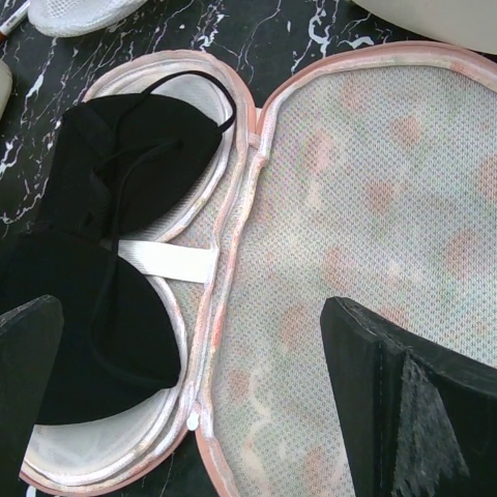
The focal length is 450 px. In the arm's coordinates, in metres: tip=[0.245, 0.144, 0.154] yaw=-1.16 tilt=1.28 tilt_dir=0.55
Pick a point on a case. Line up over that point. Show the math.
Case: at (383, 196)
Going straight down, the gripper lands at: (298, 357)
Error right in the picture: about 0.062 m
Error up in the picture: about 0.092 m
Picture right, in the arm's axes = (cos(yaw), sin(yaw)) = (cos(-1.16), sin(-1.16)) = (0.399, -0.917)
Picture up, in the arm's axes = (-sin(yaw), cos(yaw)) = (0.917, 0.399)
Move = error right * picture right + error up * picture up = 0.062 * (0.399, -0.917) + 0.092 * (0.917, 0.399) = (0.109, -0.020) m
Target = tip + move = (0.245, 0.144) + (0.109, -0.020) = (0.354, 0.124) m
Length of the move = sqrt(0.109^2 + (-0.020)^2) = 0.111 m
Lined up before the move (within 0.02 m)? 0.111 >= 0.02, so no
